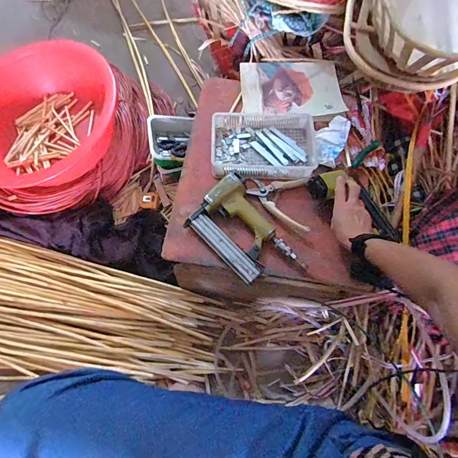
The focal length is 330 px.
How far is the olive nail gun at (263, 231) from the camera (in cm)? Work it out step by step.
Opposite edges: (232, 173), (302, 267)
Actual size ≈ 24.4 cm
Size in the image = √((302 − 232)² + (267 − 173)²) = 117 px
Depth = focal length × actual size ÷ size in the image = 330 × 24.4 ÷ 117 = 68.8 cm
